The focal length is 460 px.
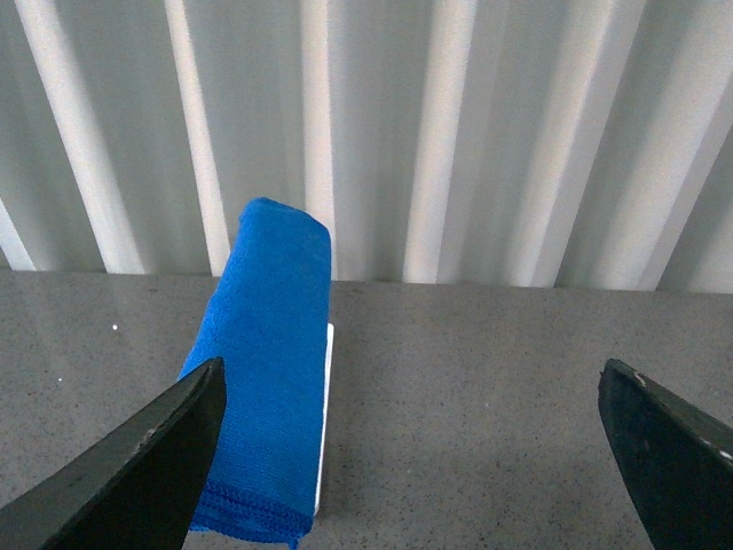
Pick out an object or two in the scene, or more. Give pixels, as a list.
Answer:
- blue towel (267,354)

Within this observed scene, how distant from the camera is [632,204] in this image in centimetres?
63.1

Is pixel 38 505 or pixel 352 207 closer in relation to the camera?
pixel 38 505

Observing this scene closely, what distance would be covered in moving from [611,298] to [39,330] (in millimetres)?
778

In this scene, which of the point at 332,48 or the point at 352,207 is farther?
the point at 352,207

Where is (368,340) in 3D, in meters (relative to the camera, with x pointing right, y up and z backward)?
(0.003, -0.073, -0.567)

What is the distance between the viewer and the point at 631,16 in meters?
0.492

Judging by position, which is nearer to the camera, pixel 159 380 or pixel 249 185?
pixel 159 380

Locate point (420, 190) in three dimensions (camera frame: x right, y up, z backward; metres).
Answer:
(0.073, 0.122, -0.612)

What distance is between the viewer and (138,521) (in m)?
0.069

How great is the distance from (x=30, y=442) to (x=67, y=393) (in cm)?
6.2

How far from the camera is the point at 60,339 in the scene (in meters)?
0.543

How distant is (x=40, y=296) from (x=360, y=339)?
0.444 m

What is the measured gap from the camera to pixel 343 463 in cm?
41.4

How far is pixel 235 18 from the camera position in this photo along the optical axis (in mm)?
502

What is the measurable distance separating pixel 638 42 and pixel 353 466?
0.572 metres

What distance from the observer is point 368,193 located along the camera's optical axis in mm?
622

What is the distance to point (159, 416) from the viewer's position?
3.09 inches
